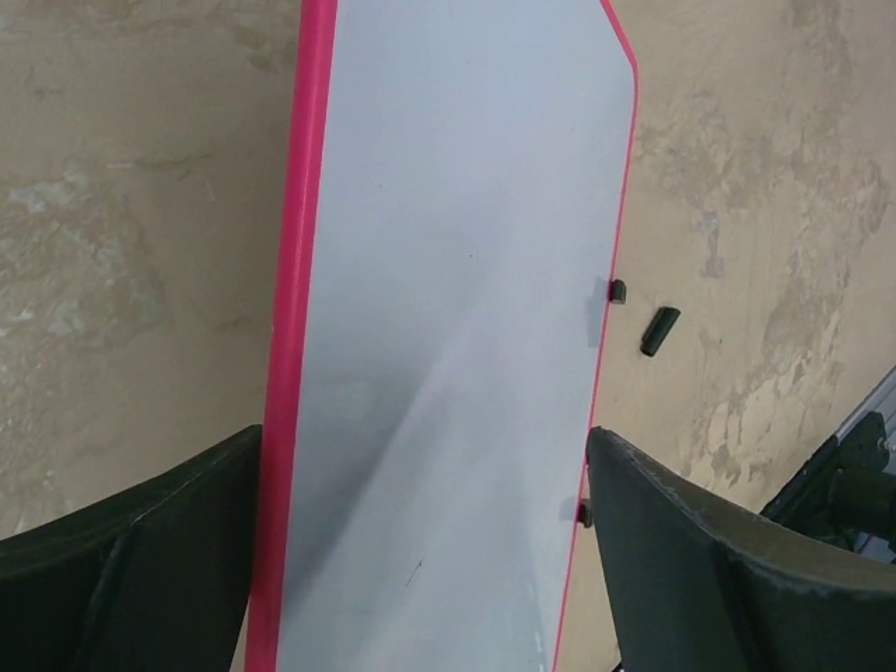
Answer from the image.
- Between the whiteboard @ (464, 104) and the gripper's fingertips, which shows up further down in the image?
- The gripper's fingertips are further down in the image.
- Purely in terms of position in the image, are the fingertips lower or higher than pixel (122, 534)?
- In the image, the fingertips appear higher than pixel (122, 534).
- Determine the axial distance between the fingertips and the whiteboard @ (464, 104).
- 8.5 cm from the fingertips.
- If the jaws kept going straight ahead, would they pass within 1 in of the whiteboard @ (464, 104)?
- No.
